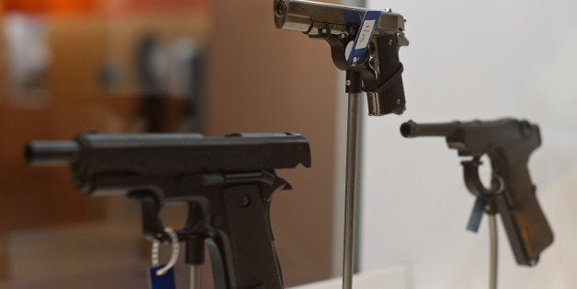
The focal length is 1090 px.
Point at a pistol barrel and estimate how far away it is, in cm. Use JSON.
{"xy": [427, 129], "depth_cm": 99.6}
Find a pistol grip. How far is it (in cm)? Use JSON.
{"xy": [521, 209], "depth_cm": 110.3}
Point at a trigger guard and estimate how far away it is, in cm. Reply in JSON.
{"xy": [477, 182], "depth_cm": 105.9}
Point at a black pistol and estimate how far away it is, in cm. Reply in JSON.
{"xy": [503, 176], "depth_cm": 109.1}
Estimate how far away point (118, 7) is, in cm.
102.2
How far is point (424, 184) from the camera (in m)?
1.271
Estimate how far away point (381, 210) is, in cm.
129.3
